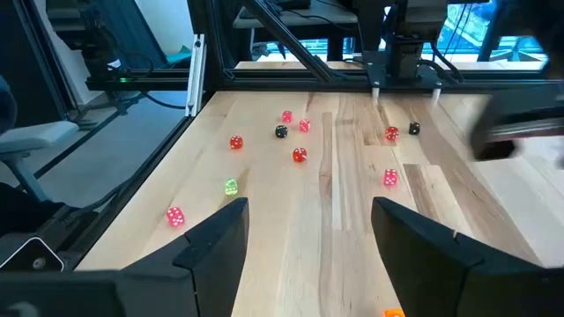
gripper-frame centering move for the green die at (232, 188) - left: 0.07 m / down: 0.09 m
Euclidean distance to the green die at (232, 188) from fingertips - 0.22 m
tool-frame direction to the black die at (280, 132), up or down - down
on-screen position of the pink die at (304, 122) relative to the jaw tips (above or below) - above
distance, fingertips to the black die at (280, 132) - 0.31 m
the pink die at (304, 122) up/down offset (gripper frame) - down: 0.04 m
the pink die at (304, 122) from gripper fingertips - 0.32 m
